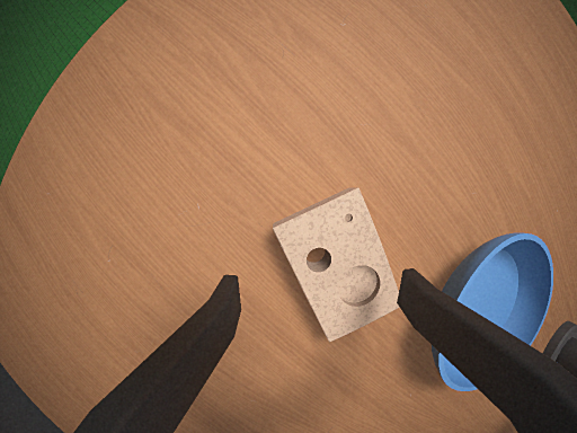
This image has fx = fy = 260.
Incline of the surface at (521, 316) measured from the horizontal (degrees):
61 deg
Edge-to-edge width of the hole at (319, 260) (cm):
1.5 centimeters
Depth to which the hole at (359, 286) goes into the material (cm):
0.6 centimeters
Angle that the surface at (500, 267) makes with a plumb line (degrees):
90 deg
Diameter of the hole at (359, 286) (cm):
2.7 centimeters
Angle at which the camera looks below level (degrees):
84 deg
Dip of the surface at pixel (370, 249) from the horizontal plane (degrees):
0 deg
